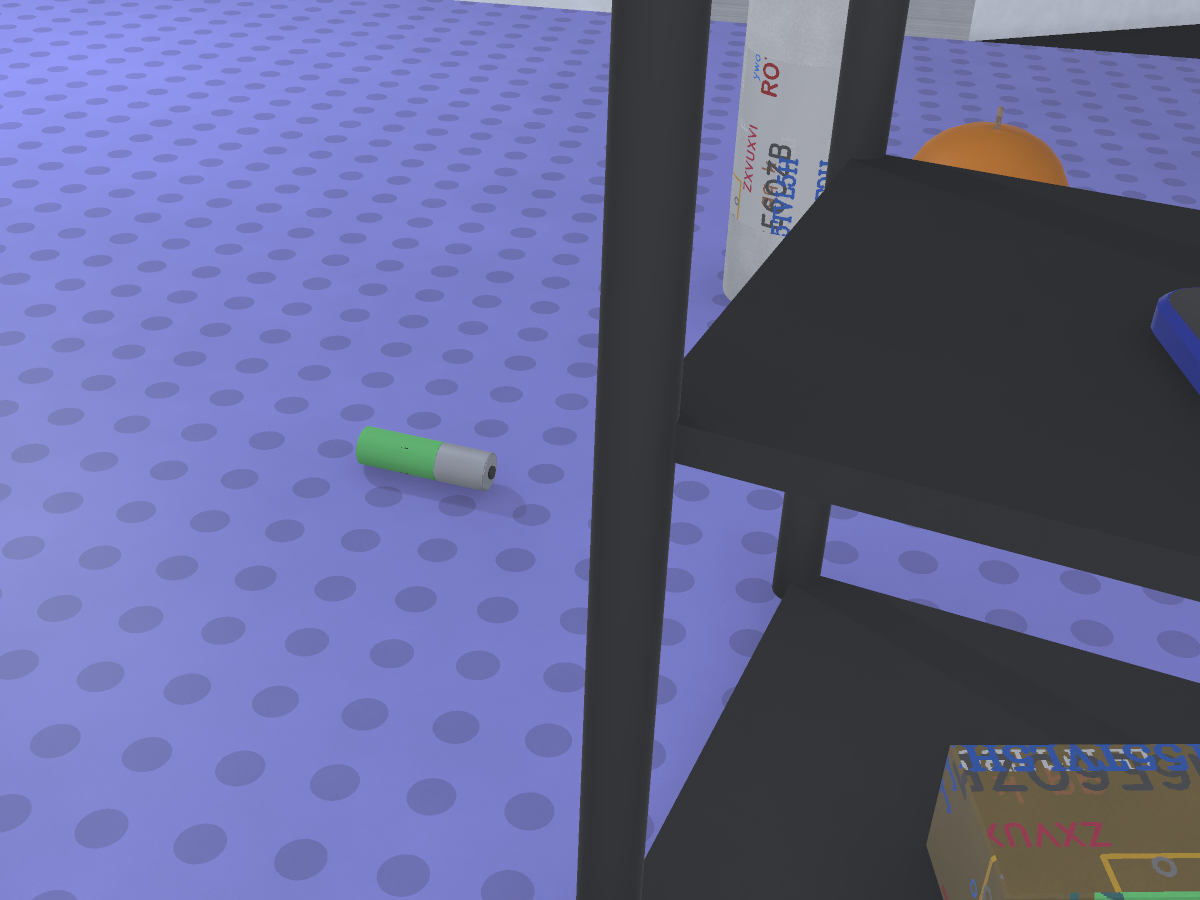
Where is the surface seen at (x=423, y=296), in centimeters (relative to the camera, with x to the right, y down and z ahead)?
(-8.1, -7.0, 61.9)

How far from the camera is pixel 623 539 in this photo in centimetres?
24.9

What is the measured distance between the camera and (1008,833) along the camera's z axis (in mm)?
301

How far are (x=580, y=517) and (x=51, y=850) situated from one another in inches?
7.99

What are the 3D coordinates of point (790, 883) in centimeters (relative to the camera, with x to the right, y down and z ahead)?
(4.7, 10.7, 33.3)

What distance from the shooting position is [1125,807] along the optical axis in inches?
12.17

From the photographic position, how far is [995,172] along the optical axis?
23.87 inches

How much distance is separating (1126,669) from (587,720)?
0.20 meters

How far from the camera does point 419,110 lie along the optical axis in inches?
33.03

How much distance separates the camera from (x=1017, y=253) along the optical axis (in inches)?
12.20

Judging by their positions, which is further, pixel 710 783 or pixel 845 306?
pixel 710 783

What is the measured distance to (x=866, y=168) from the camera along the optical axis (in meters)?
0.35

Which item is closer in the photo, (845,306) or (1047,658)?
(845,306)

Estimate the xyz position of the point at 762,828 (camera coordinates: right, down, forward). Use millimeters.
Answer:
(42, 97, 348)

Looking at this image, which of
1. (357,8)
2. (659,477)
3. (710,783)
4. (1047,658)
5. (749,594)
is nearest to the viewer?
(659,477)

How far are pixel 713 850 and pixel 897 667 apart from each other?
93 mm

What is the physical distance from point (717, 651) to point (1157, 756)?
13.6cm

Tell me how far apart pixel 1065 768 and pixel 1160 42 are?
159.36 inches

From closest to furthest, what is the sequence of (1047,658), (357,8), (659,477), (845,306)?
(659,477), (845,306), (1047,658), (357,8)

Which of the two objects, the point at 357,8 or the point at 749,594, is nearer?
the point at 749,594

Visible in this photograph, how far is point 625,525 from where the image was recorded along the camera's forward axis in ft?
0.81

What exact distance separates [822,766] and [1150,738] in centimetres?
9.6

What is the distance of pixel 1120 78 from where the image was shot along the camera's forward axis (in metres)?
0.95
